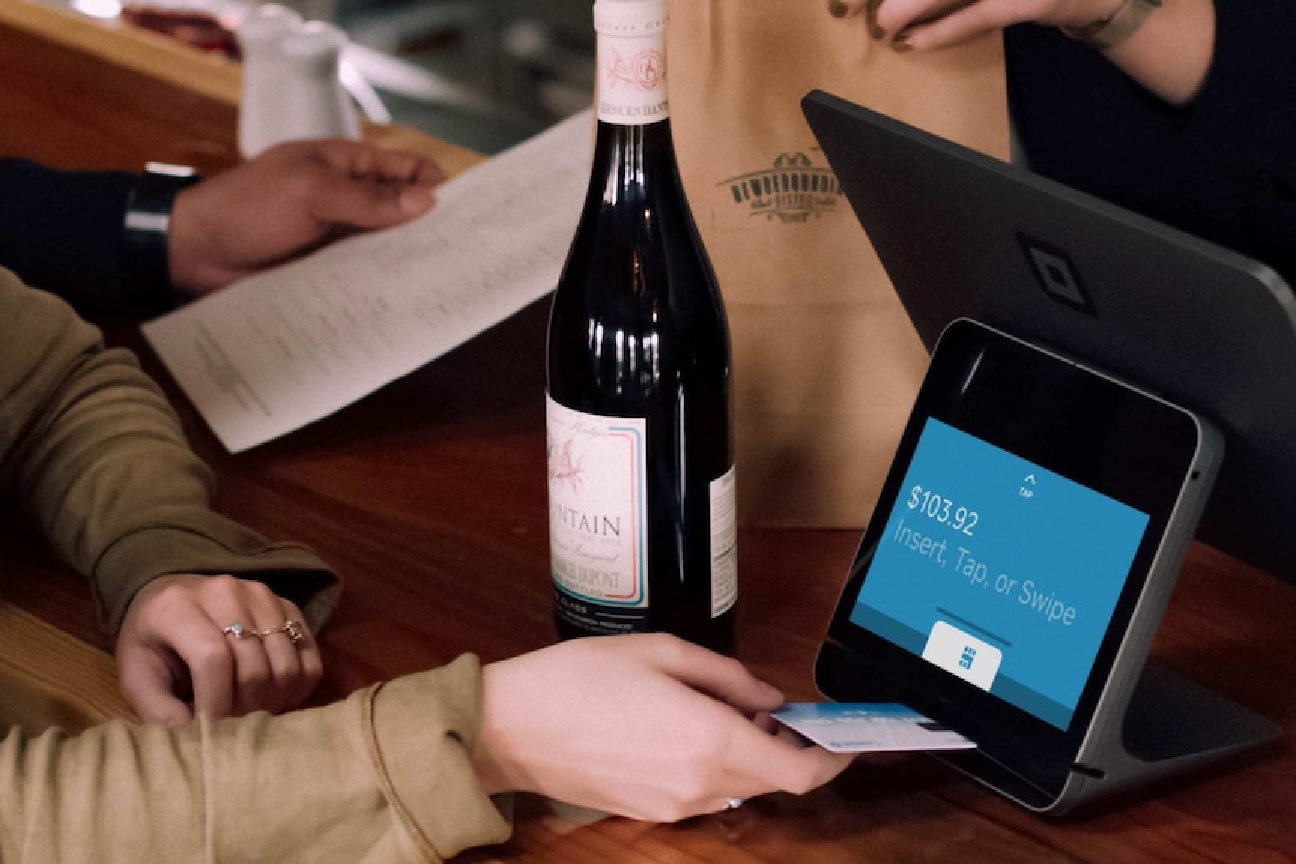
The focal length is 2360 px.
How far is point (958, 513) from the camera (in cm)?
89.4
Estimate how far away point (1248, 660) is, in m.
0.941
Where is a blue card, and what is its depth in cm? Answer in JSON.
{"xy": [868, 728], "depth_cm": 85.8}
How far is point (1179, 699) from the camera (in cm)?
90.1
